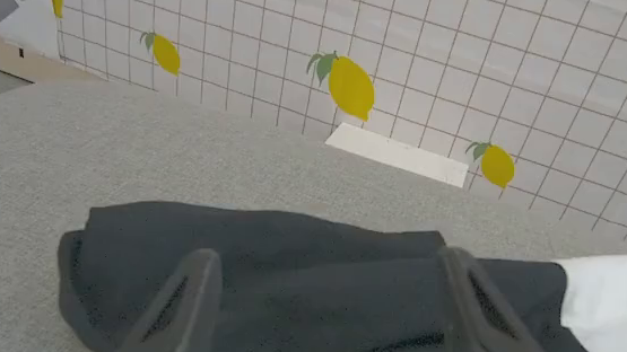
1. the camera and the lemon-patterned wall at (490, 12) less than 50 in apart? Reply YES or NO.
YES
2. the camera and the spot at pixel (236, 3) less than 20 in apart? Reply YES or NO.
NO
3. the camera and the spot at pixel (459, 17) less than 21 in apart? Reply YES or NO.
NO
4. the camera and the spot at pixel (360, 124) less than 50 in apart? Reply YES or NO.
YES
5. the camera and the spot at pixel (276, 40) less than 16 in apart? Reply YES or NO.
NO
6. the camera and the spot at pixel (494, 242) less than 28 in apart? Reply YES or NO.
YES
